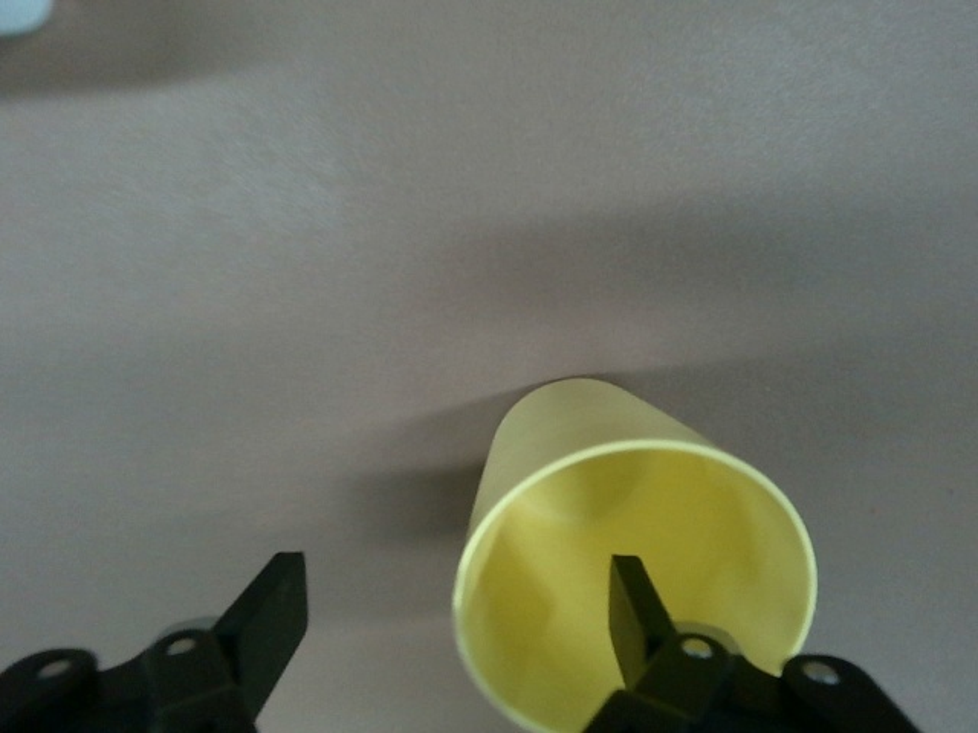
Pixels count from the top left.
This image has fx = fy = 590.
To point right at the yellow cup located at 612,489, I need to shift 51 millimeters right and 18 millimeters up.
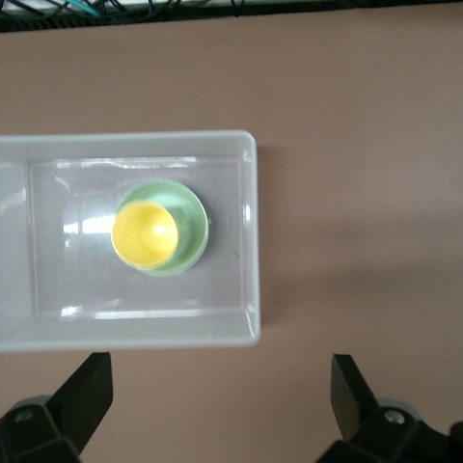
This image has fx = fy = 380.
To point right at the cup, I need to shift 110 millimeters left and 37 millimeters up.
